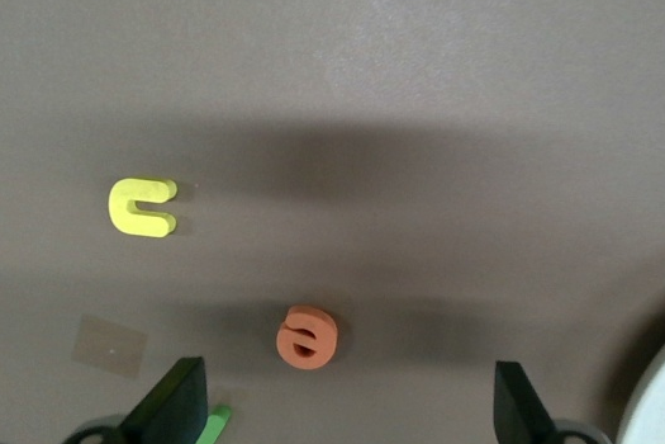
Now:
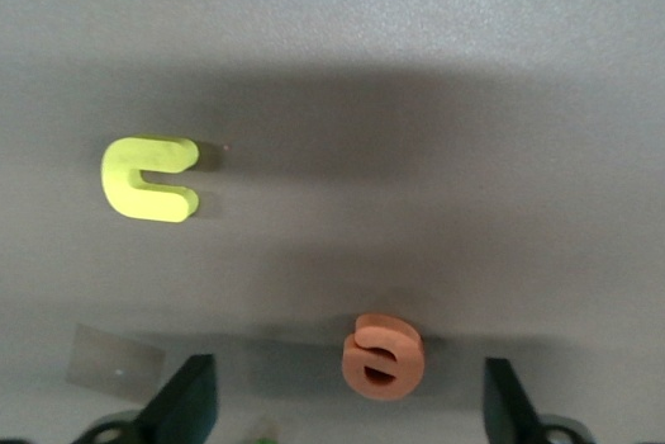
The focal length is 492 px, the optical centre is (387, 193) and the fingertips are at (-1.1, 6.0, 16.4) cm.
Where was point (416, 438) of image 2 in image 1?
[334, 399]
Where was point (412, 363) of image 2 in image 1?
[327, 340]
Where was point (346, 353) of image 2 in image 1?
[280, 333]
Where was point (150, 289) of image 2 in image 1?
[138, 287]
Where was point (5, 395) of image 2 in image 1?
[24, 369]
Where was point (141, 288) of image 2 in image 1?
[131, 286]
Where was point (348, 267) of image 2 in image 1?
[283, 269]
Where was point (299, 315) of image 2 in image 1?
[247, 304]
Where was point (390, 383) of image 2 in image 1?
[311, 356]
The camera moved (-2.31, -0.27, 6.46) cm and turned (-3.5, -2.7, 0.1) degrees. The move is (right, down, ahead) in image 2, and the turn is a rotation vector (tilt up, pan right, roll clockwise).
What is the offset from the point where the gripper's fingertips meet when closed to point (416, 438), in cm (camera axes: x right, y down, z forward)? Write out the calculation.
In image 1: (334, 399)
Lens distortion: small
Corrected for the turn = (334, 399) rotated by (3.5, 2.7, -0.1) degrees = (359, 364)
Parallax in y = 364 - 438 = -74 px
Pixels from centre = 364 - 193 = 171 px
Depth = (focal length * move down - pixels from centre * move ahead) / parallax = (492 * (-0.27) - 171 * 6.46) / (-74) = (-132.84 - 1104.66) / (-74) = -1237.5 / (-74) = 16.7 cm
Right of the camera = (x - centre x) * depth / focal length = (416 - 387) * 16.7 / 492 = 1.0 cm
Down from the camera = (y - centre y) * depth / focal length = (438 - 193) * 16.7 / 492 = 8.3 cm
From the fingertips = (right, down, depth) - fingertips = (1.0, 8.3, 16.7) - (-1.1, 6.0, 16.4) = (2.1, 2.3, 0.3) cm
Between the fingers? no
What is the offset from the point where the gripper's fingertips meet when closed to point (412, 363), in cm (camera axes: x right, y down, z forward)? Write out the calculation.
In image 1: (327, 340)
Lens distortion: small
Corrected for the turn = (327, 340) rotated by (3.5, 2.7, -0.1) degrees = (351, 307)
Parallax in x = 351 - 412 = -61 px
Pixels from centre = 351 - 387 = -36 px
Depth = (focal length * move right - pixels from centre * move ahead) / parallax = (492 * (-2.31) - (-36) * 6.46) / (-61) = (-1136.52 - (-232.56)) / (-61) = -903.96 / (-61) = 14.8 cm
Right of the camera = (x - centre x) * depth / focal length = (412 - 387) * 14.8 / 492 = 0.8 cm
Down from the camera = (y - centre y) * depth / focal length = (363 - 193) * 14.8 / 492 = 5.1 cm
From the fingertips = (right, down, depth) - fingertips = (0.8, 5.1, 14.8) - (-1.1, 6.0, 16.4) = (1.9, -0.9, -1.6) cm
Between the fingers? yes
